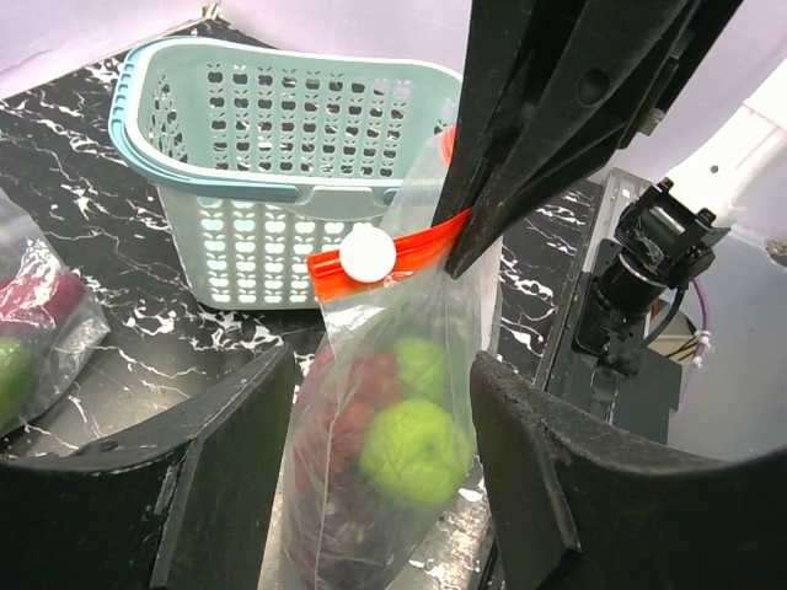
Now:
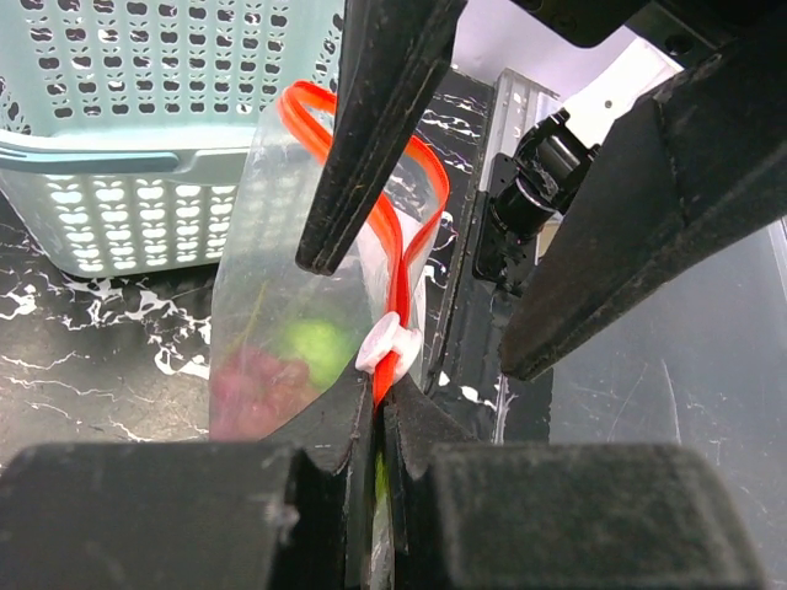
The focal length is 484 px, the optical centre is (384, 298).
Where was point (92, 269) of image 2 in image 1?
[221, 300]
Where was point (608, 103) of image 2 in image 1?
[714, 168]
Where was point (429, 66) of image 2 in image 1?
moved
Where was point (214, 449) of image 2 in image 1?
on the gripper
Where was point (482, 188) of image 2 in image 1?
[586, 269]
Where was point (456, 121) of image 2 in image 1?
[561, 210]
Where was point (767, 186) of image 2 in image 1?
moved
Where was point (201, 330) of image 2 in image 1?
[301, 364]
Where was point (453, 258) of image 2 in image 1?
[551, 330]
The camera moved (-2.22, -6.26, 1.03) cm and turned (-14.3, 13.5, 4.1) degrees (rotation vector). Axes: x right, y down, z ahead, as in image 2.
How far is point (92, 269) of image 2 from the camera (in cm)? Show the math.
In image 1: (221, 300)
Lens distortion: small
Without the rotation = (221, 300) rotated by (14.3, -13.5, -4.1) degrees = (68, 187)
Disparity in y = 187 - 269 = -82 px
Pixels from centre = 187 - 298 = -111 px
Depth = (focal length * move down - pixels from centre * move ahead) / disparity = (484 * (-6.26) - (-111) * 1.03) / (-82) = (-3029.84 - (-114.33)) / (-82) = -2915.51 / (-82) = 35.6 cm
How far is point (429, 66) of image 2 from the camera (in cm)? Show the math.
In image 1: it moved, so can't triangulate
Estimated depth ~ 6.9 cm
